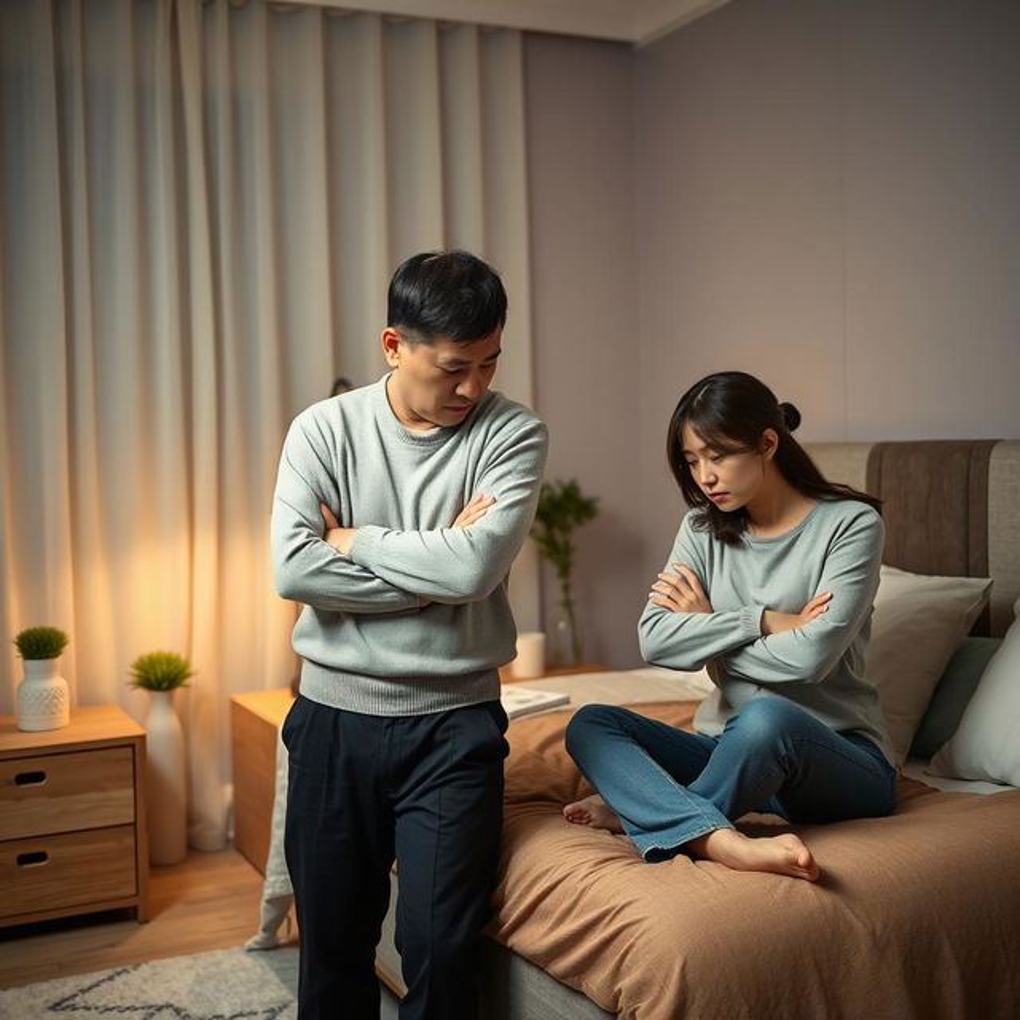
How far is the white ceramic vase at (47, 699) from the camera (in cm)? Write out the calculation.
Endpoints: (42, 659), (42, 731)
Physical size ≈ 18.1 cm
Size in pixels = 731 - 659 = 72 px
Focal length ≈ 1300 px
Distance = focal length · physical size / size in pixels = 1300 · 18.1 / 72 = 326.8 cm
